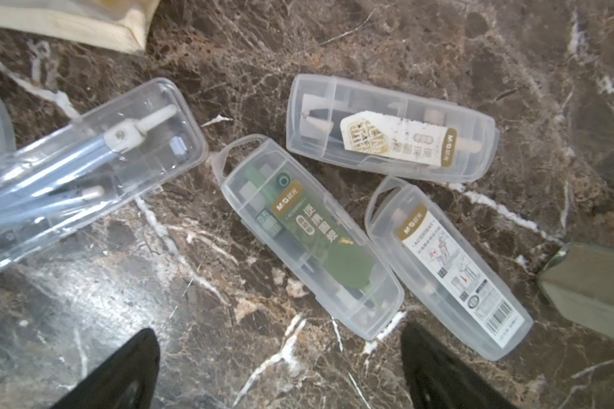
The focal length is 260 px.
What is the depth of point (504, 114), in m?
0.18
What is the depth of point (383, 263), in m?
0.15
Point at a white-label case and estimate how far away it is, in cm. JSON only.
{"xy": [446, 271], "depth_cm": 15.8}
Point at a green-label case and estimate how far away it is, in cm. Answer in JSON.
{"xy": [310, 234], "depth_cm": 14.4}
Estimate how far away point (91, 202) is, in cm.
13.6
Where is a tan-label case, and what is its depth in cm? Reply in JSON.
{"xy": [392, 128], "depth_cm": 14.6}
